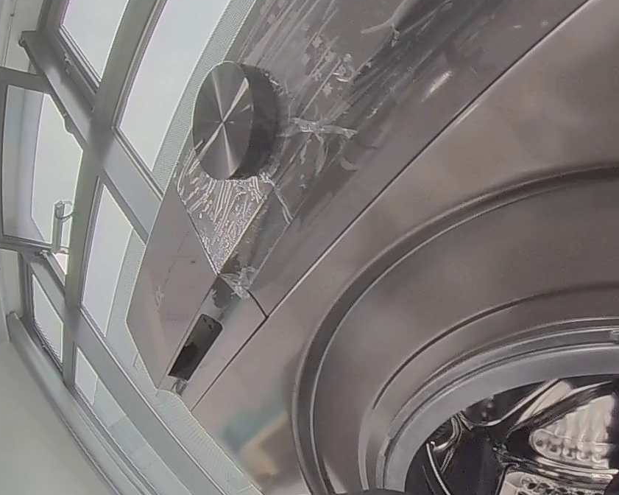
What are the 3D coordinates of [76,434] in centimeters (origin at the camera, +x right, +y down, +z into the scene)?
(-221.5, 156.8, 302.0)

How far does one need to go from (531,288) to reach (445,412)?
0.09 m

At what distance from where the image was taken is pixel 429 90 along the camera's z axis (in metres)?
0.14

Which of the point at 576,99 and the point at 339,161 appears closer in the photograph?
the point at 576,99

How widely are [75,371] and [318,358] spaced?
3.75 metres

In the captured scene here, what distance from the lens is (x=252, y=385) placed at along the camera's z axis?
27.7 cm

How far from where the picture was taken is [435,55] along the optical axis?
13.4cm

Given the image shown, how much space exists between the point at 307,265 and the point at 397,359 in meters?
0.07

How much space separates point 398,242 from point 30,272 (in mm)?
3772

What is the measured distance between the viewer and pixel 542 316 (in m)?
0.15

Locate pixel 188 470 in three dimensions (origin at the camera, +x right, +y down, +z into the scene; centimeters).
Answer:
(-90.4, 149.0, 234.2)

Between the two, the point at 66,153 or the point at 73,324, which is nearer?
the point at 66,153

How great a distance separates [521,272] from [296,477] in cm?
25.6

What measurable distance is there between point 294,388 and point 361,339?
0.223 ft

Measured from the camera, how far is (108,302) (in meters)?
2.30

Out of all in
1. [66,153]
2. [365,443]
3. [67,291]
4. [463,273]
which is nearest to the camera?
[463,273]

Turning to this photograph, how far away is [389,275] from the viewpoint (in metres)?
0.19

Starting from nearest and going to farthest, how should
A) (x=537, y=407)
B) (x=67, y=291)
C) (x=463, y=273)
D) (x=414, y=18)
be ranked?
(x=414, y=18) → (x=463, y=273) → (x=537, y=407) → (x=67, y=291)

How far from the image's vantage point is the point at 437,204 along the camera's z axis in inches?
6.01

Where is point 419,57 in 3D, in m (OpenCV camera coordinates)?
(0.038, -0.073, 0.137)

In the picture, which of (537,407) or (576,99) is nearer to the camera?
(576,99)

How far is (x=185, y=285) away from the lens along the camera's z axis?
0.899 feet

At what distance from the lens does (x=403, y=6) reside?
13.2 centimetres
